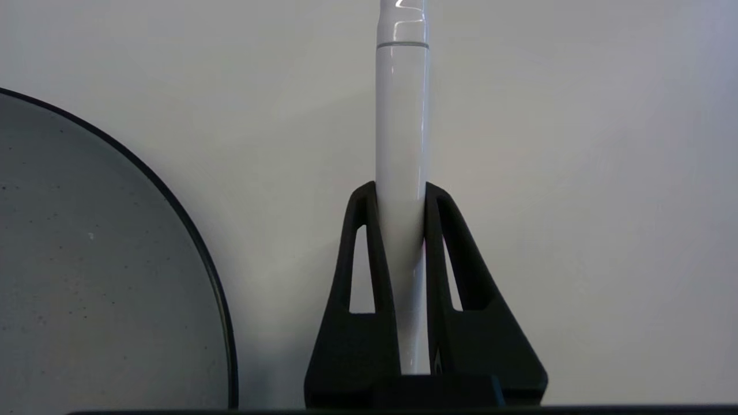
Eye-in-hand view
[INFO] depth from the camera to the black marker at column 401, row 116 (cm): 11.0
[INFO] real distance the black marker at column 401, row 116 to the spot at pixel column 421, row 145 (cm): 1.1
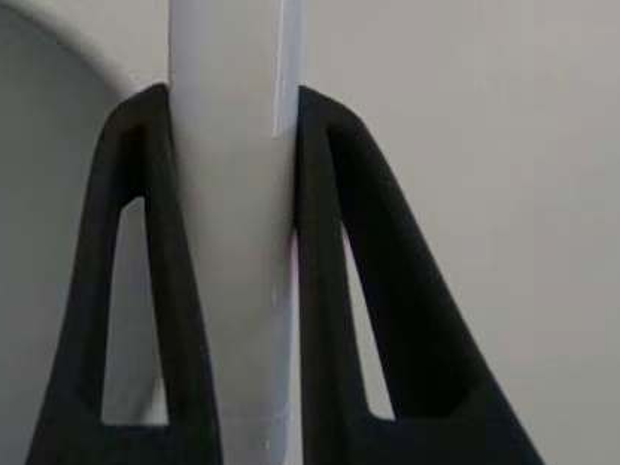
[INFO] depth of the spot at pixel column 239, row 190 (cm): 11.1
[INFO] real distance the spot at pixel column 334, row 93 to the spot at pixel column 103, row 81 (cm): 9.4
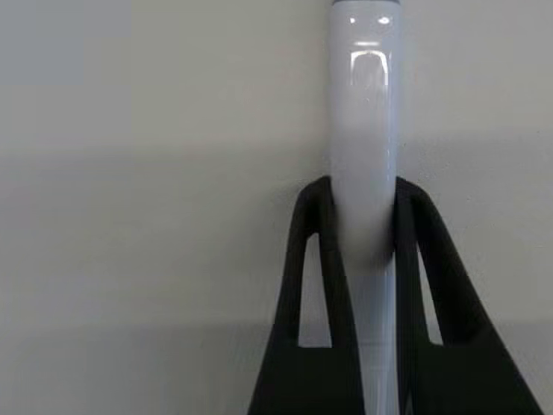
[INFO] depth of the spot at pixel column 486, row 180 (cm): 12.0
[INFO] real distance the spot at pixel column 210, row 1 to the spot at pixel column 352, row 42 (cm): 4.0
